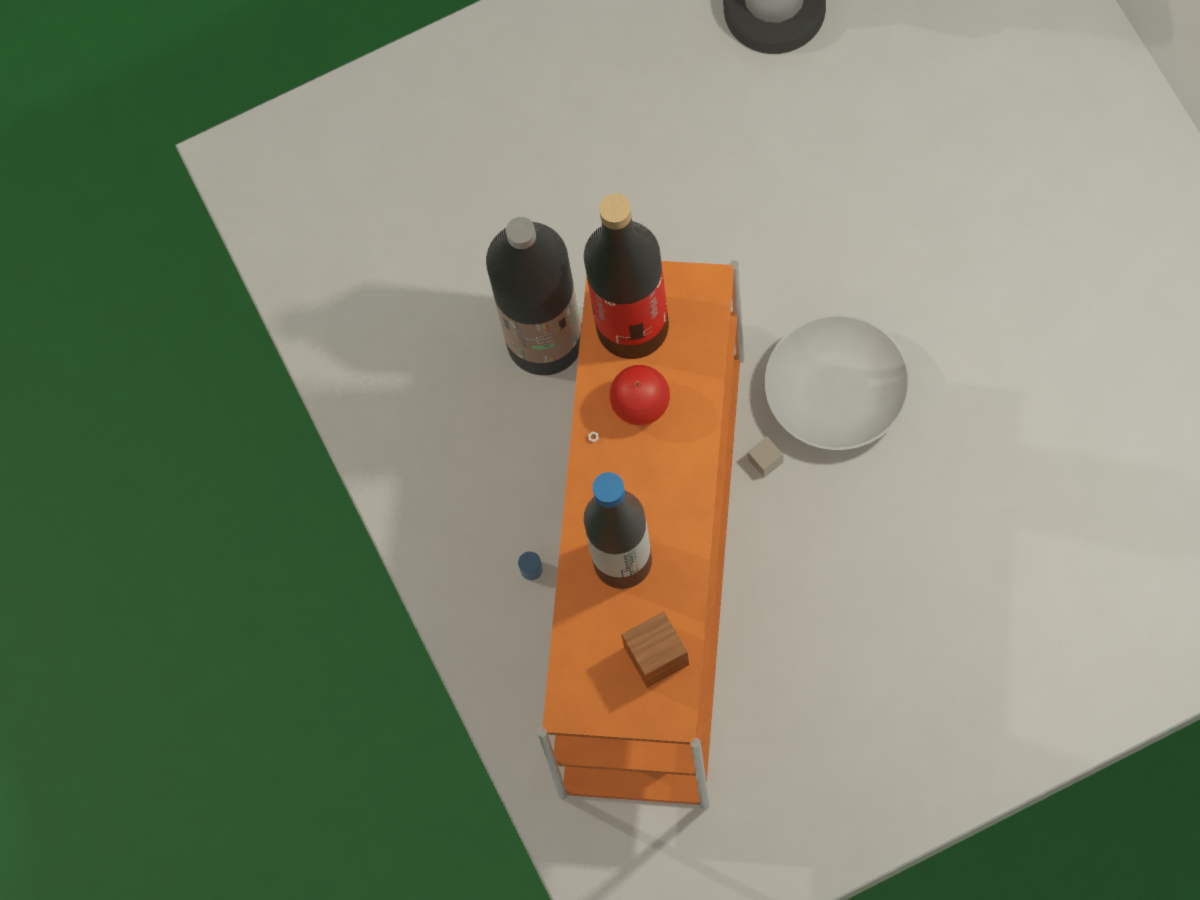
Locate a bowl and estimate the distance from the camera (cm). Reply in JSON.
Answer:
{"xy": [837, 382], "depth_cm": 353.4}

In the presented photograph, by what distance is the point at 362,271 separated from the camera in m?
3.622

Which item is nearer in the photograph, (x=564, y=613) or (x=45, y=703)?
(x=564, y=613)

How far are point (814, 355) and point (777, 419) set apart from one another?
0.101 m

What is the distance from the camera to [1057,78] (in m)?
3.645

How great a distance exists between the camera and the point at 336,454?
354.9cm

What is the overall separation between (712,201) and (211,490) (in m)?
0.981

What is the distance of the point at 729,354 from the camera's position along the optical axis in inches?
134.13

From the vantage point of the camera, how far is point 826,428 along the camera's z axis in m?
3.516

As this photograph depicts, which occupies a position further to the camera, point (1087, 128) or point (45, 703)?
point (45, 703)

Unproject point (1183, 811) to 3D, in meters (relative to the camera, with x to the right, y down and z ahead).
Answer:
(0.746, 0.462, 4.036)

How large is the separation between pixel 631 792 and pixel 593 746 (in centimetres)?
13.6

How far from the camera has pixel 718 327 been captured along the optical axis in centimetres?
327.7

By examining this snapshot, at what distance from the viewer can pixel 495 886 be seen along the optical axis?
4062mm

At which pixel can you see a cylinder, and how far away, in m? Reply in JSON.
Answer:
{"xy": [530, 565], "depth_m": 3.460}

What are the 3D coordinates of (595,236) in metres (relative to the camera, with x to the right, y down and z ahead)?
(-0.004, -0.209, 3.086)

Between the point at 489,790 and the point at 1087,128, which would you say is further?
the point at 489,790

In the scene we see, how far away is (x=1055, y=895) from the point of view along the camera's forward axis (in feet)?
13.159

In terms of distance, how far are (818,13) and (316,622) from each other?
3.639 ft
